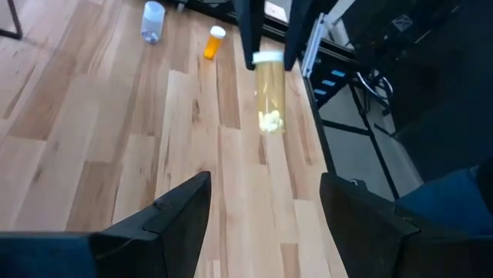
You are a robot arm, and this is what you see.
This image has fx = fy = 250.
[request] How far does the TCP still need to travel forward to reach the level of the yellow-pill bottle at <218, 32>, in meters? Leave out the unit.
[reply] 0.408
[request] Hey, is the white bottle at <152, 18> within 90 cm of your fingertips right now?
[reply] Yes.
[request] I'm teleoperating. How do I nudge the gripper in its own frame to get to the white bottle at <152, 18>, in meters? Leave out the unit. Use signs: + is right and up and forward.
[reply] -0.174, 0.107, 0.372
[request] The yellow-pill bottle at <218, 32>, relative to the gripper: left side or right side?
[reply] left
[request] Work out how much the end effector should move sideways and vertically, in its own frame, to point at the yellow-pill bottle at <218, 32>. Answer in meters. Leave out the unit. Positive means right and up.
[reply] -0.067, 0.088
